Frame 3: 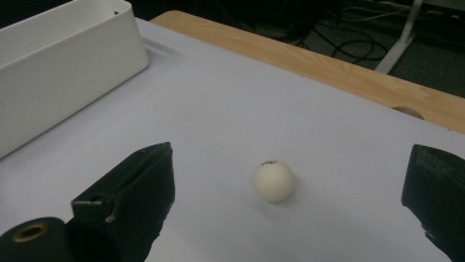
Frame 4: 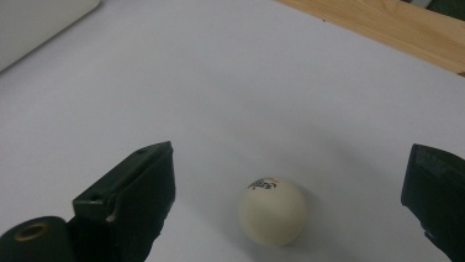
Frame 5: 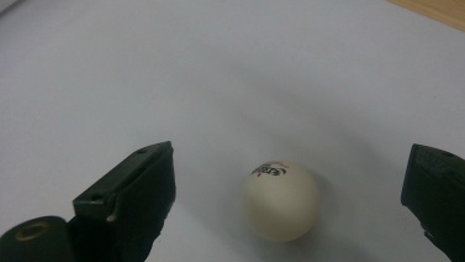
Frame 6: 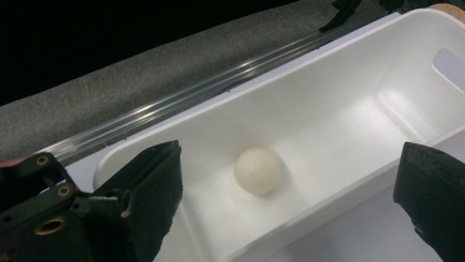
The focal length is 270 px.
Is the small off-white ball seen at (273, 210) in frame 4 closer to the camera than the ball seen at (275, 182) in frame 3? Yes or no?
yes

